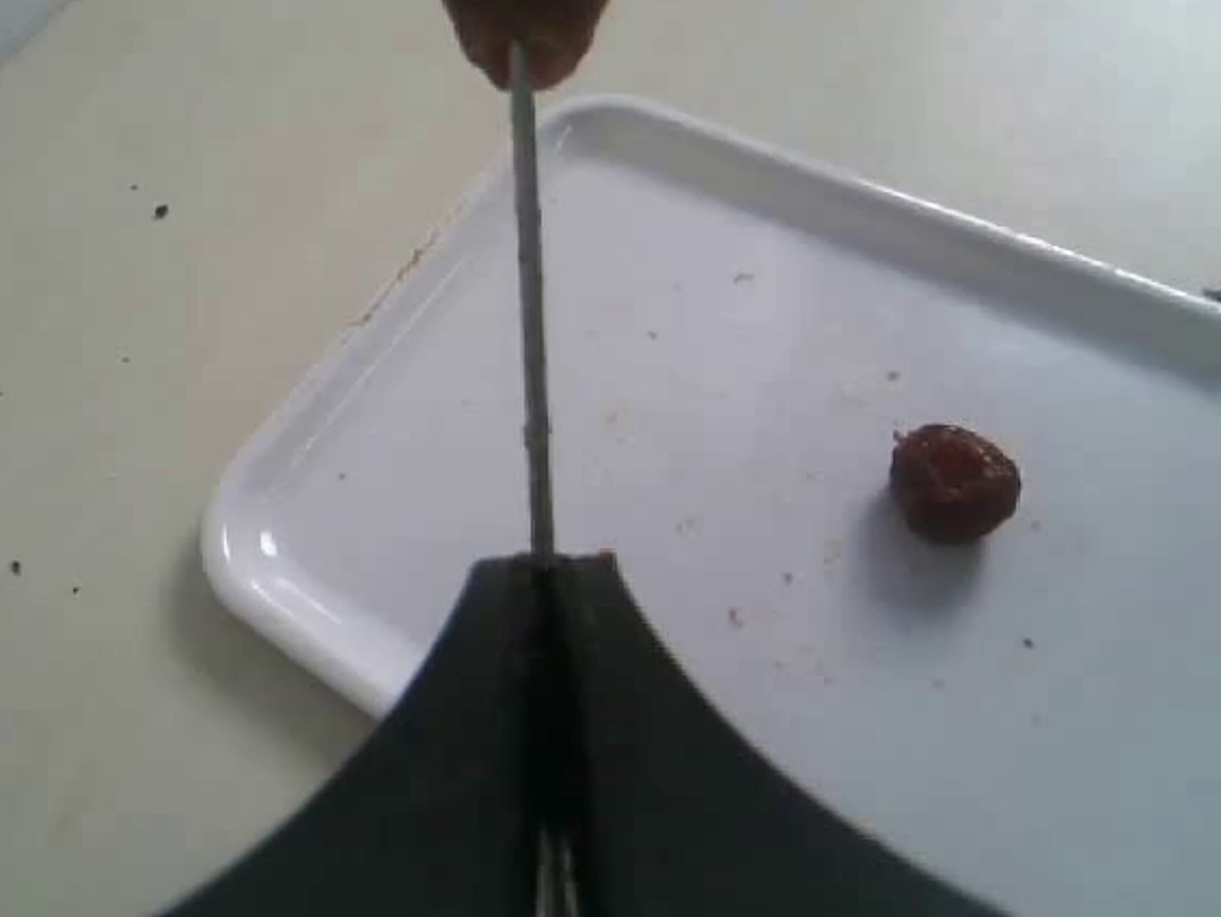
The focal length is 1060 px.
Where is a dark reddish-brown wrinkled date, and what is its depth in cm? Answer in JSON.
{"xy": [954, 484], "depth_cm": 23.7}
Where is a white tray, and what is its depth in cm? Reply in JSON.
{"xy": [1002, 706], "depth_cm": 22.9}
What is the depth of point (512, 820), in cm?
6.9
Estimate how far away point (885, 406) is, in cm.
27.4
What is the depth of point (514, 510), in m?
0.27
